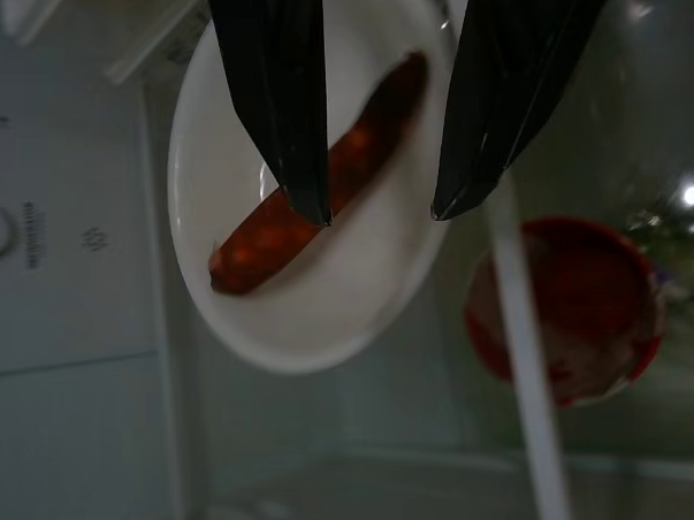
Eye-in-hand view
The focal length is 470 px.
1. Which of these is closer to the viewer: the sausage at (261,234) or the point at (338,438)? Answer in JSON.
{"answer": "sausage at (261,234)"}
